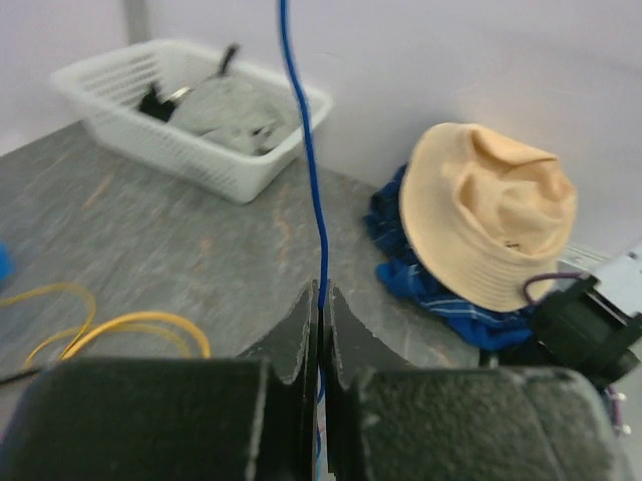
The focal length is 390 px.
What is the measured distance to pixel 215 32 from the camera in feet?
2.22

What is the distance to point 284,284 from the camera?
484 mm

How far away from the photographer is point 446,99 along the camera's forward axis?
599 mm

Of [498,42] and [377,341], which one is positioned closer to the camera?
[377,341]

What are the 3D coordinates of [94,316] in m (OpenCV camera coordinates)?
(-0.241, 0.077, 0.404)

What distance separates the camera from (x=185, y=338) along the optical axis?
0.41 m

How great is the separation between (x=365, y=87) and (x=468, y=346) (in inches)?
16.68

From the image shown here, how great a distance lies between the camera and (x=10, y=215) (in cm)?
47.4

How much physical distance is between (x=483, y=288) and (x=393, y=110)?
0.33 metres

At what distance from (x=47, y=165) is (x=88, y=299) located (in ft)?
0.84

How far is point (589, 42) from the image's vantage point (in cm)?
49.2

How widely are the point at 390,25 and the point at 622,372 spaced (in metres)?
0.51

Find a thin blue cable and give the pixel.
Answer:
[310, 151]

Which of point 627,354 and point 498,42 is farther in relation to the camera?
point 498,42

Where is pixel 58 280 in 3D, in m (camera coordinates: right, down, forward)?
(-0.293, 0.042, 0.425)

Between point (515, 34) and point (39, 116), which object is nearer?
point (515, 34)

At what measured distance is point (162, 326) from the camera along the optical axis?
410 mm

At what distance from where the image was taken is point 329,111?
0.68 meters
